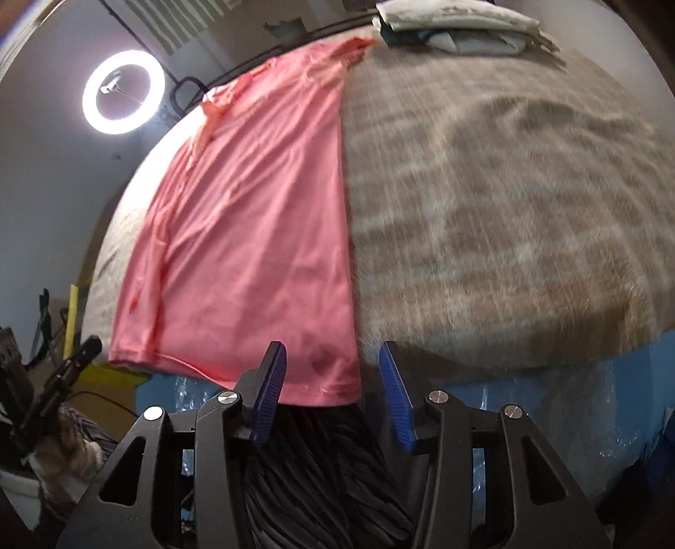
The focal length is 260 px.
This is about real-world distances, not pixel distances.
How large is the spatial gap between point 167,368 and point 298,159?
0.208 metres

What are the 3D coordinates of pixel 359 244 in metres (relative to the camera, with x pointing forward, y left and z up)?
(0.144, -0.015, 0.021)

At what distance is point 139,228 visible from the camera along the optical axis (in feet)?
1.063

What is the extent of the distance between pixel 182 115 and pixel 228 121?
3.293 feet

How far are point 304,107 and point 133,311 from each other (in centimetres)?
28.7

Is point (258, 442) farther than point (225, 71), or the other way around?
point (225, 71)

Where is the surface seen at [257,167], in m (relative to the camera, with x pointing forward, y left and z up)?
(0.206, 0.065, 0.101)

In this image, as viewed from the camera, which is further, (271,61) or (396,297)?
(271,61)

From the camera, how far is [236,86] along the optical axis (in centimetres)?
38.0

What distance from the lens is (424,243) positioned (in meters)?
0.127

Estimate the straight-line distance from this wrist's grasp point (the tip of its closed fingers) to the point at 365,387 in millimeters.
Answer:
27

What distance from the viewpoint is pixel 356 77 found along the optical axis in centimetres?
22.4

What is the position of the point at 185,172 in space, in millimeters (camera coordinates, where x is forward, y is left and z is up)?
(291, 199, 148)

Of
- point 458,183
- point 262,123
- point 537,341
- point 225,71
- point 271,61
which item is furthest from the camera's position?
point 225,71

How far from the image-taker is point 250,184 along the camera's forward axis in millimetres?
201

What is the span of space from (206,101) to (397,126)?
1.213ft

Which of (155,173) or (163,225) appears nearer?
(163,225)

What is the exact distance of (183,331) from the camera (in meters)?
0.180

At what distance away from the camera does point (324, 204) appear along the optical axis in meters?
0.165

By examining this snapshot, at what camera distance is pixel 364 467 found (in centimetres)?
24.0

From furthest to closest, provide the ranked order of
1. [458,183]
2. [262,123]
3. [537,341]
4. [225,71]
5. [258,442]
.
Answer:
1. [225,71]
2. [262,123]
3. [458,183]
4. [537,341]
5. [258,442]

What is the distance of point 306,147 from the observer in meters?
0.189

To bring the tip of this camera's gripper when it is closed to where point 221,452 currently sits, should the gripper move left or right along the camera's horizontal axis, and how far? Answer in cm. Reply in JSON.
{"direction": "left", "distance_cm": 2.9}

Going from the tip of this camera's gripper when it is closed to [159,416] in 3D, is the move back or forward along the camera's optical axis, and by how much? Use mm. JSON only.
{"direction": "back", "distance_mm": 69}

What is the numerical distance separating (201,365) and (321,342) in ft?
0.333

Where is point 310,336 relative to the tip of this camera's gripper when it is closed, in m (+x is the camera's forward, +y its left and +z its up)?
(0.009, 0.012, 0.007)

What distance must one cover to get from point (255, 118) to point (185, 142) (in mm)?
198
